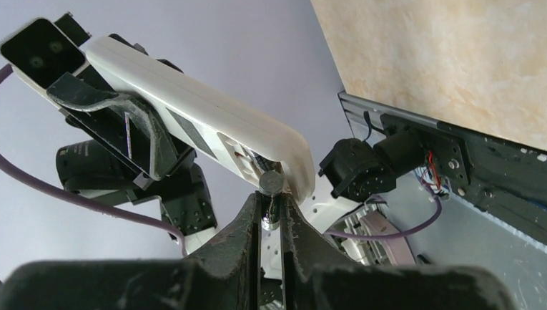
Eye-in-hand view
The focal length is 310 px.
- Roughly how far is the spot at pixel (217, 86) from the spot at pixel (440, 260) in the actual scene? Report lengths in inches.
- 23.8 in
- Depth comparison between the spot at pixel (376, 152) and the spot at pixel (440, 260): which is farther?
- the spot at pixel (440, 260)
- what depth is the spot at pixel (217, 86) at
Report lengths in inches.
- 27.5 in
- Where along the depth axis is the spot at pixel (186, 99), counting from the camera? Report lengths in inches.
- 5.0 in
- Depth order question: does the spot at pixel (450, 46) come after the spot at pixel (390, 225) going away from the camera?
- no
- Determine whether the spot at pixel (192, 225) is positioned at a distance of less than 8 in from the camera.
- no
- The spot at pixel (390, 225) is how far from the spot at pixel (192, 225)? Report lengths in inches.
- 25.0 in
